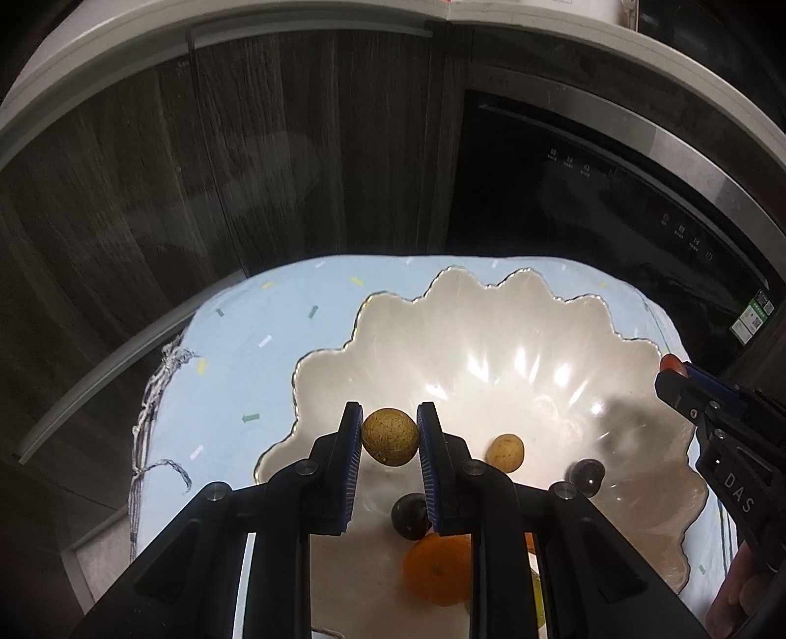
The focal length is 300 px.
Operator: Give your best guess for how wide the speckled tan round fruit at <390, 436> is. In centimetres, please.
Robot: 2.3 centimetres
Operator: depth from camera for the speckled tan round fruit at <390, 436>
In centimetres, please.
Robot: 10.3 centimetres
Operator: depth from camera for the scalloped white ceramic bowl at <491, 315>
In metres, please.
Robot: 0.216 metres
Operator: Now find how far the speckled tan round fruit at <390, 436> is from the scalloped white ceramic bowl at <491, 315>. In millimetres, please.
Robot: 146 millimetres
